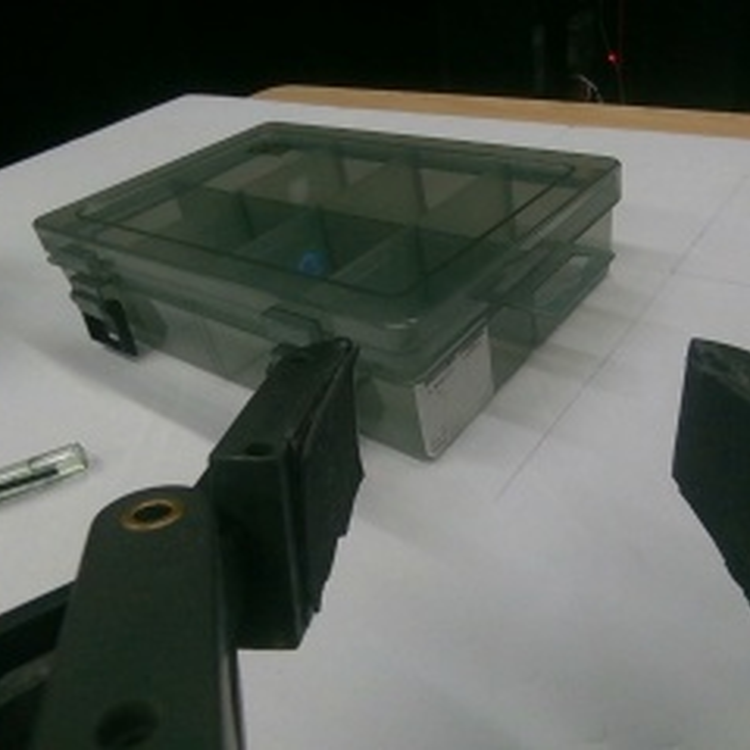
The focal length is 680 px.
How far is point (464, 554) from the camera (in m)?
0.176
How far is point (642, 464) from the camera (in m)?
0.193
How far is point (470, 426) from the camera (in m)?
0.214
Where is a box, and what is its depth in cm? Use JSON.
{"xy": [417, 245], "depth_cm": 23.5}
